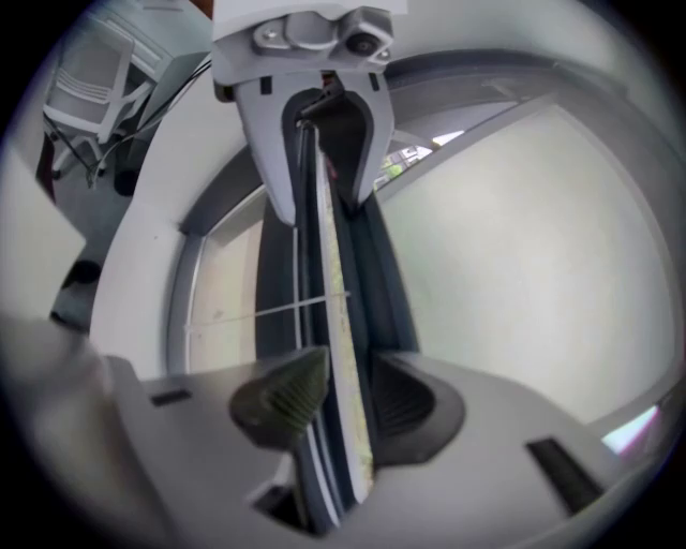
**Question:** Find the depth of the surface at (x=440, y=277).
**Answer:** approx. 0.364 m

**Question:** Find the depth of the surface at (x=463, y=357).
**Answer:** approx. 0.288 m

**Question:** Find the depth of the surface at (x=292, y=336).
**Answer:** approx. 0.134 m

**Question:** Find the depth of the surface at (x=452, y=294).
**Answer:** approx. 0.336 m

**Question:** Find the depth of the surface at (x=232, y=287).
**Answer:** approx. 0.573 m

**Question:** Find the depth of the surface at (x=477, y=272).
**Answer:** approx. 0.307 m

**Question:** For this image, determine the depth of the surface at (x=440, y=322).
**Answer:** approx. 0.343 m

